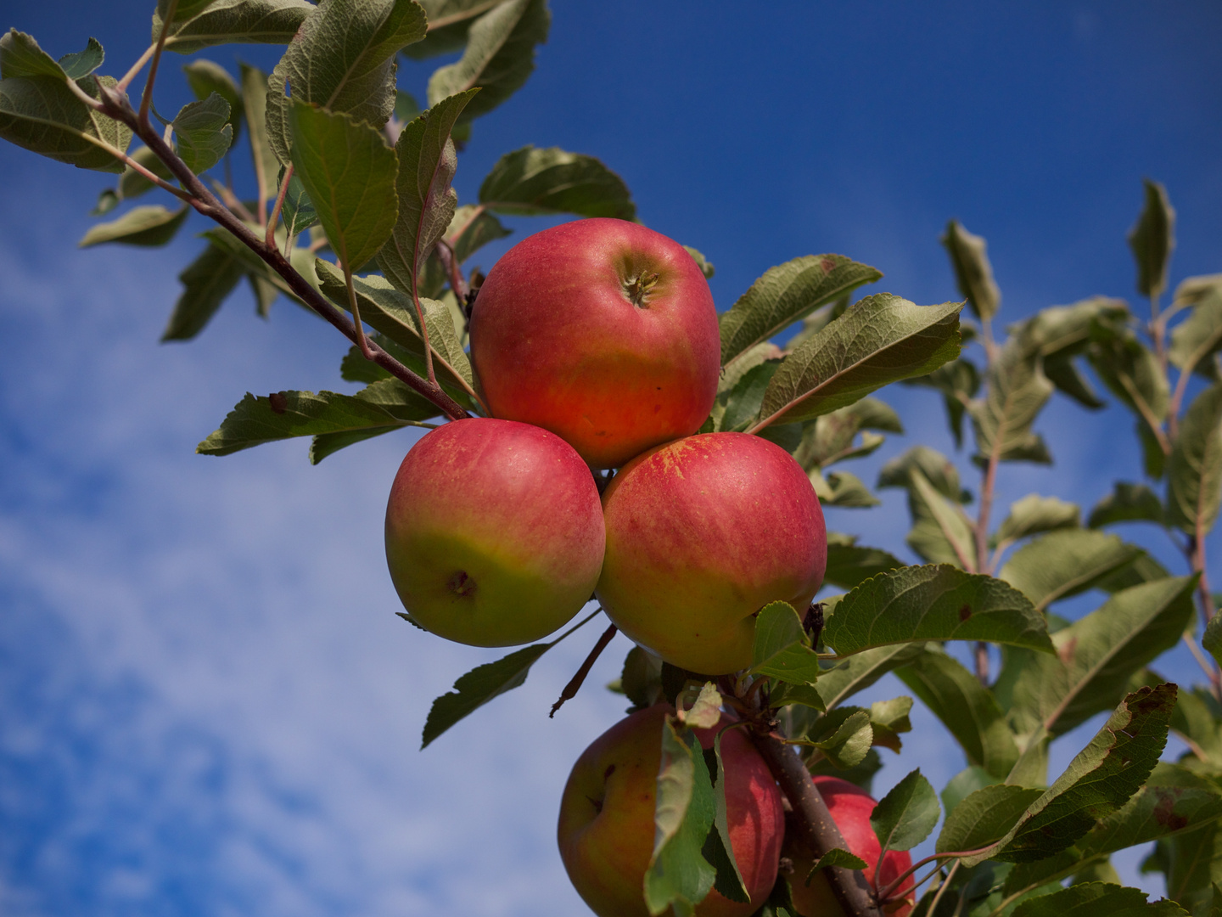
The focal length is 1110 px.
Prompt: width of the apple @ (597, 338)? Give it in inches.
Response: 2.9

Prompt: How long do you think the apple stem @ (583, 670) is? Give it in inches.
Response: 1.4

